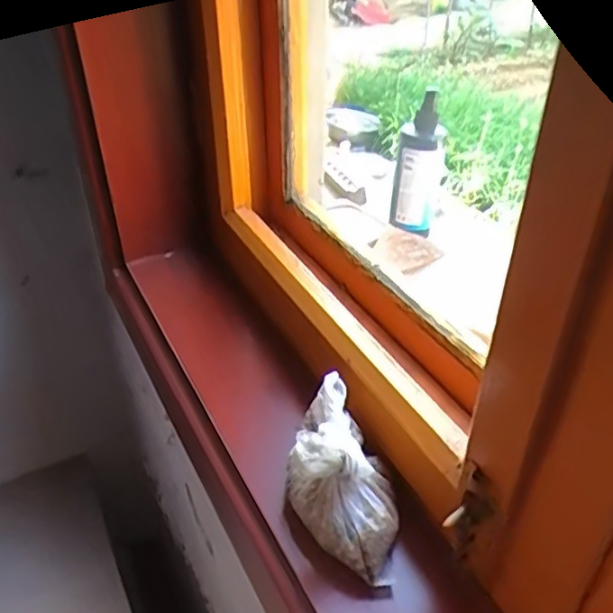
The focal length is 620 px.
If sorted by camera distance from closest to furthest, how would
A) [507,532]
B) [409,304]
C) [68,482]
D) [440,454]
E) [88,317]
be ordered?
[507,532] < [440,454] < [409,304] < [88,317] < [68,482]

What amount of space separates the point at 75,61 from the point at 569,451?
0.49 meters

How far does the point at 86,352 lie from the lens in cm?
101.4

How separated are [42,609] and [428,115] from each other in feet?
2.66

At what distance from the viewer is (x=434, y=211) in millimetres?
748

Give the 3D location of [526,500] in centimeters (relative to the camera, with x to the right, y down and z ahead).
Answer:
(11.0, 9.7, 31.1)

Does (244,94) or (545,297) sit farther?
(244,94)

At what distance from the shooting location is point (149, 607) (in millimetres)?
1163

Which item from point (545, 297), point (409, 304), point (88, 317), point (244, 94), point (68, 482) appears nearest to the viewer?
point (545, 297)

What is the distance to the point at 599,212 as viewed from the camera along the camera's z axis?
222 mm

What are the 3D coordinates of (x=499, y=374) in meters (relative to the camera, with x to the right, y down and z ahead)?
(0.094, 0.033, 0.301)

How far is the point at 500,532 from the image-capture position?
1.104 ft

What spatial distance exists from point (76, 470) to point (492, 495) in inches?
35.58

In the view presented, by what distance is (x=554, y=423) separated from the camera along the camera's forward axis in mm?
279

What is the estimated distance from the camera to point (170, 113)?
2.188 ft

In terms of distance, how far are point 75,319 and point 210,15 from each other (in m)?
0.57

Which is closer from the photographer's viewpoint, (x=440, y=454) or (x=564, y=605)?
(x=564, y=605)

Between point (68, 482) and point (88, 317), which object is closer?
point (88, 317)

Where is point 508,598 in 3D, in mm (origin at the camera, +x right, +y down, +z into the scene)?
(116, 167, 355)

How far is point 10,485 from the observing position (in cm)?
103.2

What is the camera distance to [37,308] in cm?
89.3

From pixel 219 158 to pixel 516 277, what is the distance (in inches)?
15.23

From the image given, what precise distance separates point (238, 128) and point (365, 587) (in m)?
0.41
